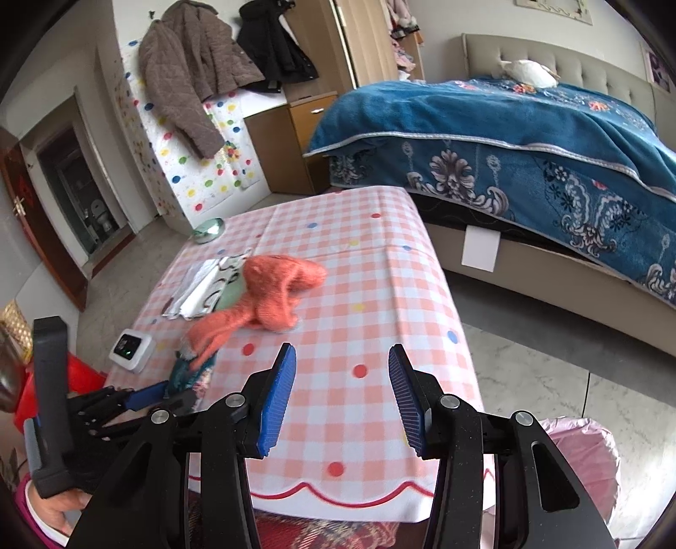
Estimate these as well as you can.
For this image, is the camera closer to the spot at (x=182, y=106) or not, when compared with the spot at (x=285, y=75)? True or false?
True
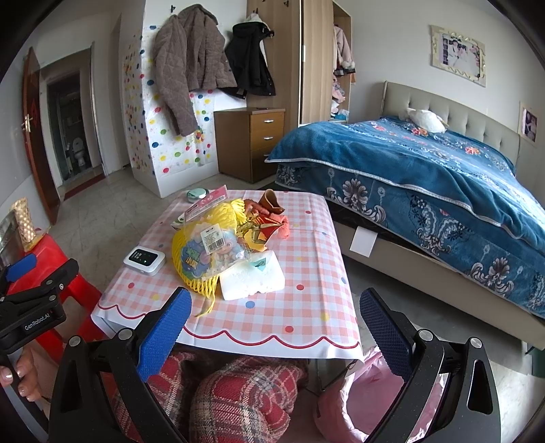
For this image, is the camera closer to the spot at (x=228, y=120) or not, when compared with the spot at (x=378, y=321)? True or false?
False
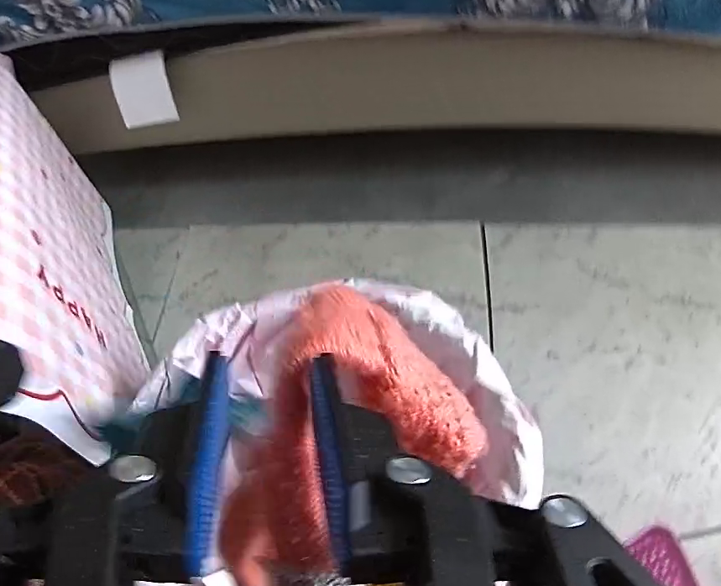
For this image, is the camera closer to the spot at (x=55, y=224) or not, when compared with the spot at (x=463, y=513)? True or false?
False
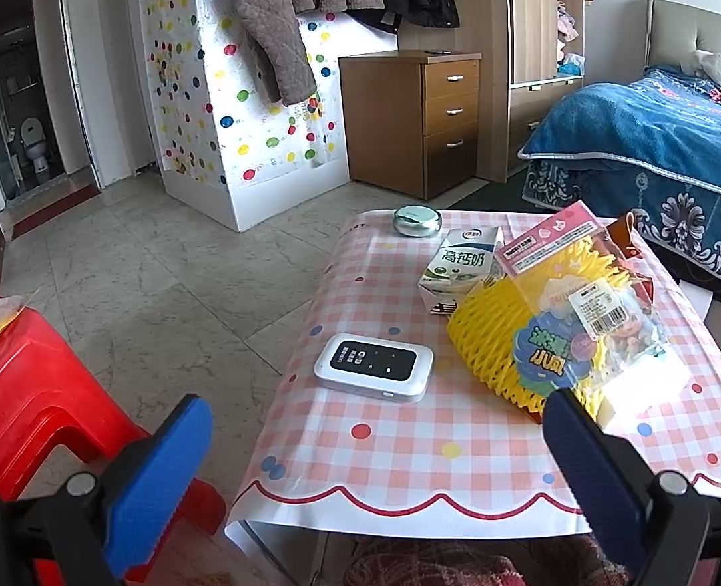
For this image, is the camera closer to the spot at (x=184, y=436) or not, when compared with the spot at (x=619, y=533)? True or false?
False
